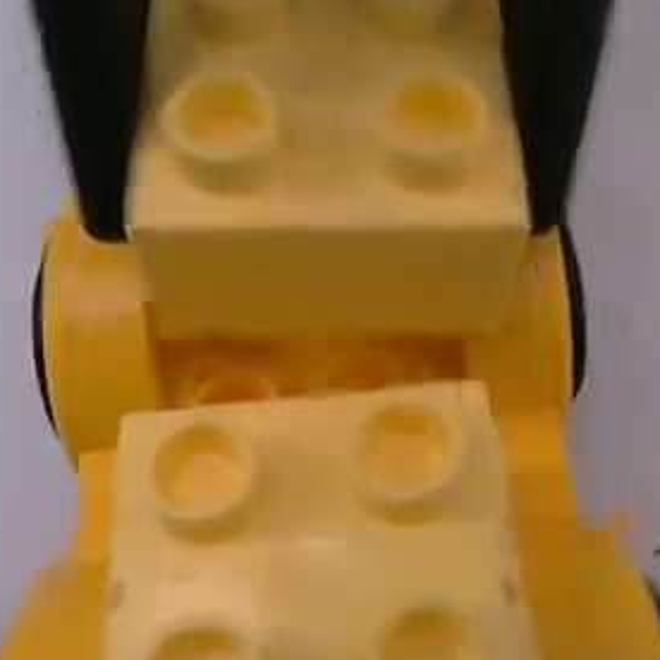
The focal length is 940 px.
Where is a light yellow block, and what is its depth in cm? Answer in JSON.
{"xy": [328, 185], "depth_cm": 7.8}
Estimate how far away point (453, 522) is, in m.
0.074
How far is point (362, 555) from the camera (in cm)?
7.3
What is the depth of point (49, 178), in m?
0.154
